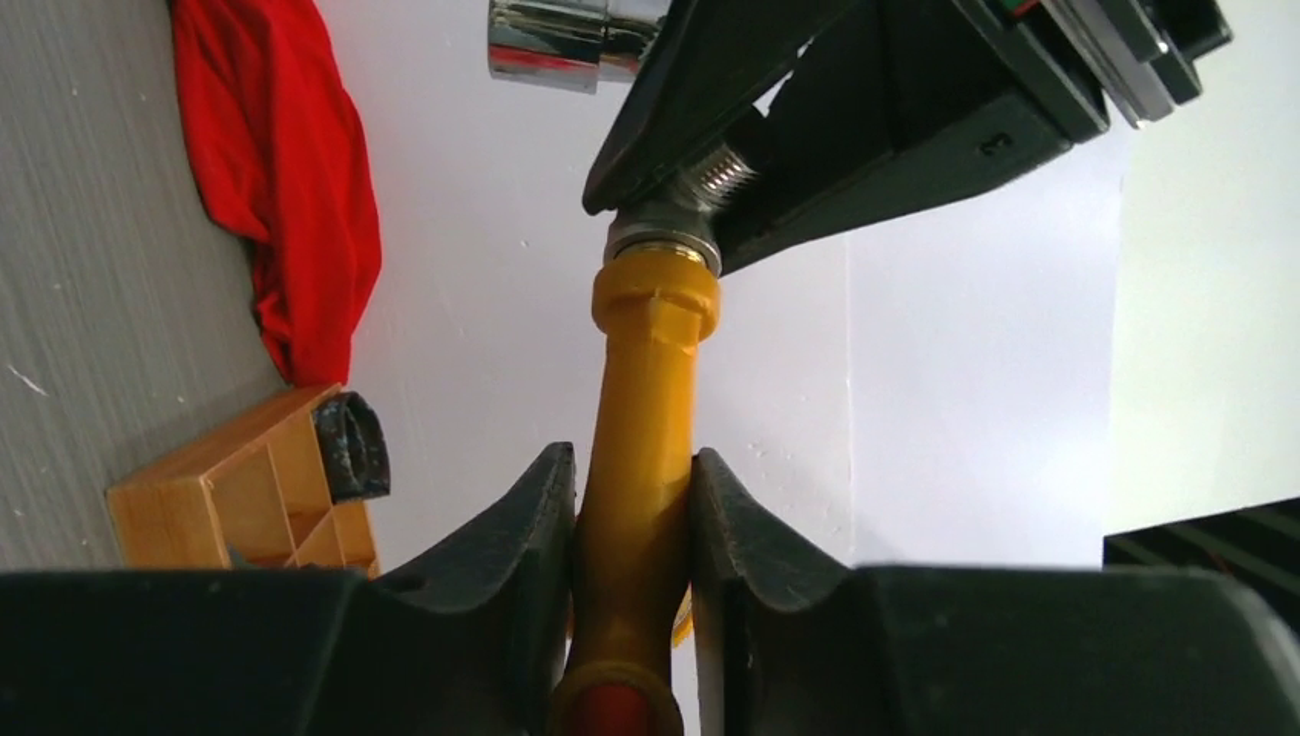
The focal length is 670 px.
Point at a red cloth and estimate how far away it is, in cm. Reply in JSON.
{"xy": [269, 114], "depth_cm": 50.8}
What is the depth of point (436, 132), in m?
0.624
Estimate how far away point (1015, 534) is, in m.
0.857
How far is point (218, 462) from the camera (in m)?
0.377
